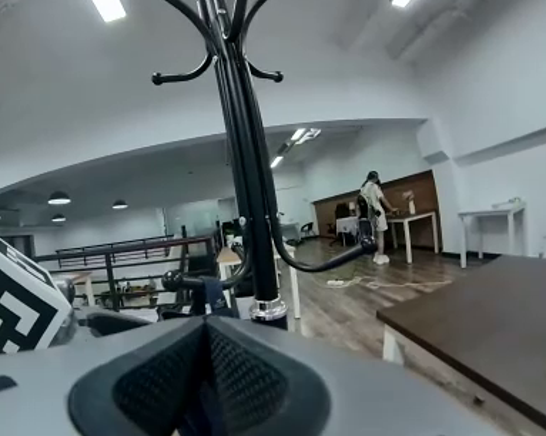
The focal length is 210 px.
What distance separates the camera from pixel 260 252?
0.901ft

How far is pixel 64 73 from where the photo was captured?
144.2cm

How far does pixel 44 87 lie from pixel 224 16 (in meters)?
3.096

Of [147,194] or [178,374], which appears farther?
[147,194]

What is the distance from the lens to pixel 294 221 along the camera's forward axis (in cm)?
564.7

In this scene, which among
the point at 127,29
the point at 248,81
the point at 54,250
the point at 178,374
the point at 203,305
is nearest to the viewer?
the point at 178,374

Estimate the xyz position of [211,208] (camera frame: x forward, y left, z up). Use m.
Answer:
(4.654, 1.344, 0.209)

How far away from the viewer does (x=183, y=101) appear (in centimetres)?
204.8

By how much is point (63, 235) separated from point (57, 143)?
10.098ft

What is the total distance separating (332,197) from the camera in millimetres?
5273

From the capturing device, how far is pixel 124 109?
1.843m

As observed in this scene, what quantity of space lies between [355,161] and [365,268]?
2078 millimetres

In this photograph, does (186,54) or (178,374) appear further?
(186,54)

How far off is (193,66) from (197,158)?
2270mm

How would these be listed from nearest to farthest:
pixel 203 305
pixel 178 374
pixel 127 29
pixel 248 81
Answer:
pixel 178 374
pixel 203 305
pixel 248 81
pixel 127 29

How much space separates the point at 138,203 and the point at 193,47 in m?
3.223

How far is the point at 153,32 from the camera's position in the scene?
1667 mm

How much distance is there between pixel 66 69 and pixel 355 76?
356.6cm

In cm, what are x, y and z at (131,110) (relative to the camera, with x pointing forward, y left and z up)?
(187.5, 148.7, 123.2)

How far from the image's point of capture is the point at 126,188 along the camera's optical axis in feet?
12.133

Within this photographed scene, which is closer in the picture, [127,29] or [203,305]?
[203,305]

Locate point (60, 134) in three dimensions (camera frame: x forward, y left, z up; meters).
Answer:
(1.625, 2.423, 1.037)

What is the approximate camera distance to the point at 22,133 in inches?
55.66
